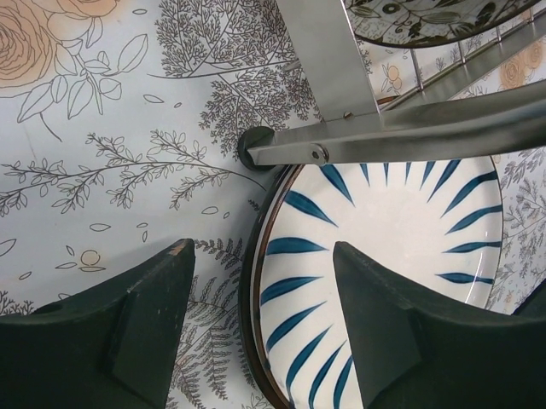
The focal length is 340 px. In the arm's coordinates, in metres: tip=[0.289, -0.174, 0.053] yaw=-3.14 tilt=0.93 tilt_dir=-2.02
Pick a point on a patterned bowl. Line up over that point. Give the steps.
Patterned bowl: pixel (425, 219)
Spot straight below the gripper: (259, 246)
Gap right in the picture ≈ 0.130 m
Gap up in the picture ≈ 0.005 m
Picture right, in the arm's axes = (cos(yaw), sin(yaw)) = (cos(-3.14), sin(-3.14)) = (-1.000, -0.002)
Picture up, in the arm's axes = (-sin(yaw), cos(yaw)) = (0.002, -1.000)
Move = gap right · picture right + gap up · picture up = 0.130 · (-1.000, -0.002) + 0.005 · (0.002, -1.000) = (-0.130, -0.005) m
Target = tip + move = (0.289, -0.174) + (-0.130, -0.005) = (0.159, -0.179) m
Distance to move = √((-0.130)² + (-0.005)²) = 0.130 m
Lined up to begin with (within 0.02 m)? 0.130 ≥ 0.02, so no
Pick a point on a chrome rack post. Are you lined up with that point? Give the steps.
Chrome rack post: pixel (429, 127)
Spot straight below the gripper: (259, 246)
Gap right in the picture ≈ 0.003 m
Gap up in the picture ≈ 0.042 m
Picture right, in the arm's axes = (cos(yaw), sin(yaw)) = (cos(-3.14), sin(-3.14)) = (-1.000, -0.002)
Picture up, in the arm's axes = (-sin(yaw), cos(yaw)) = (0.002, -1.000)
Move = gap right · picture right + gap up · picture up = 0.003 · (-1.000, -0.002) + 0.042 · (0.002, -1.000) = (-0.003, -0.042) m
Target = tip + move = (0.289, -0.174) + (-0.003, -0.042) = (0.286, -0.216) m
Distance to move = √((-0.003)² + (-0.042)²) = 0.042 m
Lined up (within 0.02 m)? 0.042 ≥ 0.02, so no
